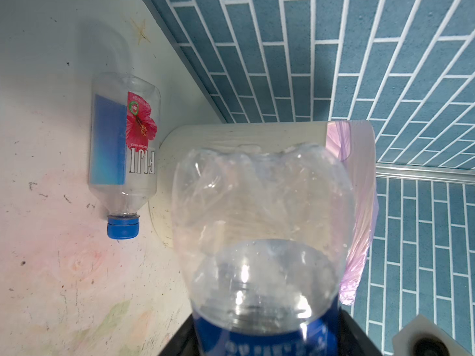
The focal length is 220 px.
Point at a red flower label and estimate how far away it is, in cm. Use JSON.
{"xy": [140, 123], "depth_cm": 23.0}
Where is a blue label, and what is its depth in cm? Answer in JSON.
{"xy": [302, 349], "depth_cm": 6.6}
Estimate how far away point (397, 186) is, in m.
0.679
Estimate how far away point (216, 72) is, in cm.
43.0
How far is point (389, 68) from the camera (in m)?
0.353
